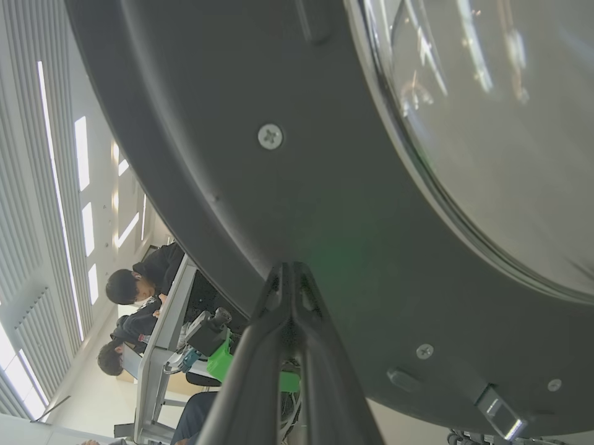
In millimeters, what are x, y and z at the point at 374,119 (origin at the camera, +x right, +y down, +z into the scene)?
(27, -36, 106)

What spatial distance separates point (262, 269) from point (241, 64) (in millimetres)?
68

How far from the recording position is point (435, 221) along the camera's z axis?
11.9cm

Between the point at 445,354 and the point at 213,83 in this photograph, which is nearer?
the point at 213,83

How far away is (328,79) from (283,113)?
0.061 feet

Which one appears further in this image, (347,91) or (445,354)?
(445,354)

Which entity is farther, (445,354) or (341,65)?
(445,354)

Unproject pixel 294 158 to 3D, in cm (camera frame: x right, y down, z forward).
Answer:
(-0.1, -2.1, 10.1)

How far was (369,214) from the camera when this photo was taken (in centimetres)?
11.0

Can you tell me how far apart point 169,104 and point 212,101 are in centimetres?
1.4

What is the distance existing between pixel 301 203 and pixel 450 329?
88 mm

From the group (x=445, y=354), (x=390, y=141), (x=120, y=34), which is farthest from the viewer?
(x=445, y=354)

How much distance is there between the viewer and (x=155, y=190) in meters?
0.097

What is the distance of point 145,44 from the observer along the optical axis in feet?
0.288

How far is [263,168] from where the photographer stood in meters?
0.100

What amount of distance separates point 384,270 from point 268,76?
0.080 meters

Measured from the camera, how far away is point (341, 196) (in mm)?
107

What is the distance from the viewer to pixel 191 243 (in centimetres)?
10.3

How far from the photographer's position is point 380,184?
0.355ft

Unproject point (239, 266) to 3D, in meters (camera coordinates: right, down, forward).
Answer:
(-0.020, 0.016, 0.107)

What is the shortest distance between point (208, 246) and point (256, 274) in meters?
0.020

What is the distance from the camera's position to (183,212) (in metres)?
0.100

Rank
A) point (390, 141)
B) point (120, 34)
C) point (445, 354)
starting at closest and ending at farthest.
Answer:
point (120, 34), point (390, 141), point (445, 354)
